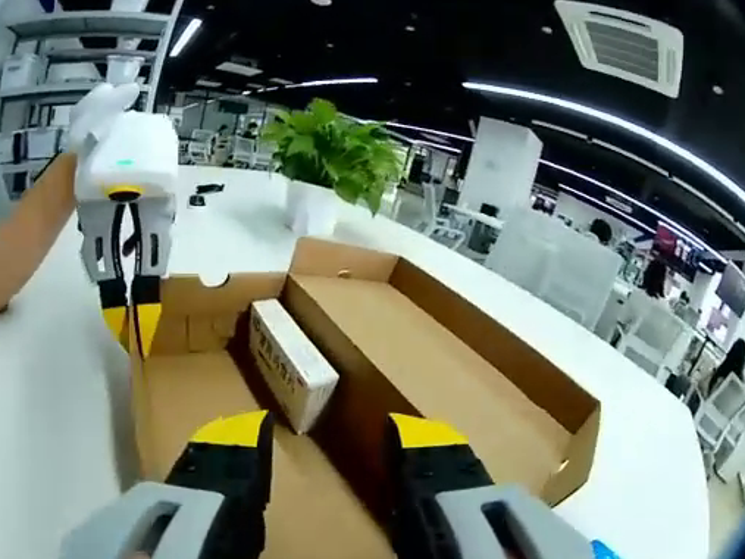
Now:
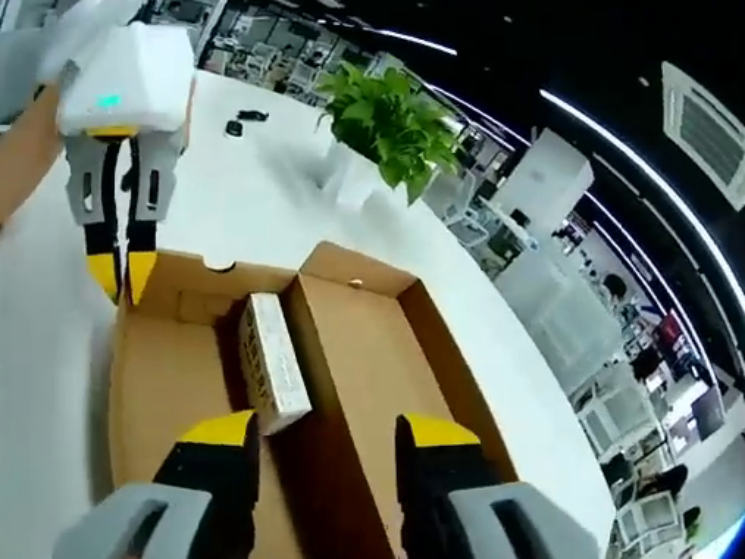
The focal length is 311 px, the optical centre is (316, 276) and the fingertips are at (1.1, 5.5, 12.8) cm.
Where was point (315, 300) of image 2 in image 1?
[311, 289]
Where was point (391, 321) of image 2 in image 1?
[393, 299]
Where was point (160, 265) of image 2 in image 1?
[165, 304]
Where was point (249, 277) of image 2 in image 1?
[245, 287]
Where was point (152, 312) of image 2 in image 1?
[165, 350]
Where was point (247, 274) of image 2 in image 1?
[243, 284]
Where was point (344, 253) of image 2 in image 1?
[323, 245]
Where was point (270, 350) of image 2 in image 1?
[283, 338]
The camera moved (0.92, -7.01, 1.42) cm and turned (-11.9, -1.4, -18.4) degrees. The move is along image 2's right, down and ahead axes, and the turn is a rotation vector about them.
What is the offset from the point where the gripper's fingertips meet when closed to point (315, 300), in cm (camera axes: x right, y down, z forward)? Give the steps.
In image 1: (311, 289)
Lens distortion: small
With the camera's turn undone = (311, 289) rotated by (11.9, 1.4, 18.4) degrees = (325, 224)
Disparity in y = 224 - 300 = -76 px
Pixels from centre = 224 - 276 = -52 px
Depth = (focal length * move down - pixels from centre * move ahead) / disparity = (311 * (-7.01) - (-52) * 1.42) / (-76) = (-2180.11 - (-73.84)) / (-76) = -2106.27 / (-76) = 27.7 cm
Right of the camera = (x - centre x) * depth / focal length = (315 - 316) * 27.7 / 311 = -0.1 cm
Down from the camera = (y - centre y) * depth / focal length = (300 - 276) * 27.7 / 311 = 2.1 cm
Offset = (right, down, depth) - fingertips = (-0.1, 2.1, 27.7) - (1.1, 5.5, 12.8) = (-1.2, -3.4, 14.9) cm
Between the fingers? no
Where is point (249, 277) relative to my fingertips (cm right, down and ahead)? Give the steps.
In image 1: (245, 287)
Lens distortion: small
With the camera's turn undone = (245, 287) rotated by (11.9, 1.4, 18.4) degrees = (262, 201)
Disparity in y = 201 - 277 = -76 px
Pixels from centre = 201 - 276 = -75 px
Depth = (focal length * move down - pixels from centre * move ahead) / disparity = (311 * (-7.01) - (-75) * 1.42) / (-76) = (-2180.11 - (-106.5)) / (-76) = -2073.61 / (-76) = 27.3 cm
Right of the camera = (x - centre x) * depth / focal length = (249 - 316) * 27.3 / 311 = -5.9 cm
Down from the camera = (y - centre y) * depth / focal length = (277 - 276) * 27.3 / 311 = 0.1 cm
Offset = (right, down, depth) - fingertips = (-5.9, 0.1, 27.3) - (1.1, 5.5, 12.8) = (-7.0, -5.4, 14.5) cm
Between the fingers? no
